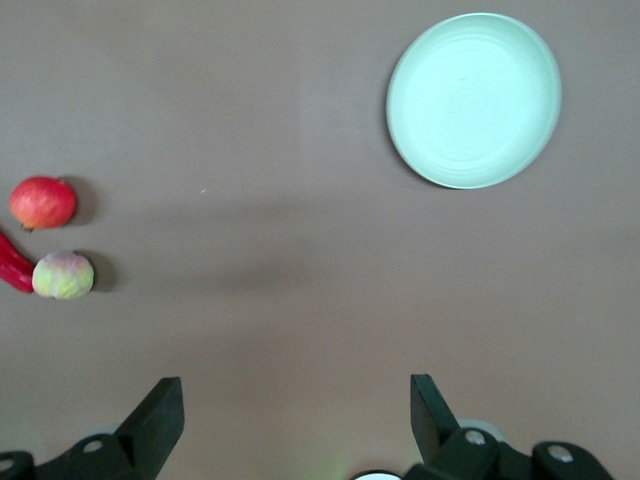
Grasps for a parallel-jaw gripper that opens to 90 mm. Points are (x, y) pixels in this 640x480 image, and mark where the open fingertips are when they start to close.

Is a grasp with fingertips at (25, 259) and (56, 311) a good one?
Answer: No

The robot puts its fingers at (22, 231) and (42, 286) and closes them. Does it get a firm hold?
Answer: No

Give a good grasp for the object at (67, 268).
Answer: [[50, 247], [81, 300]]

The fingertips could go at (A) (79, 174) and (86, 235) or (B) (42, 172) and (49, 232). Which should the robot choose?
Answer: B

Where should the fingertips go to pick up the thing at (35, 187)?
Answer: [[36, 171], [56, 232]]

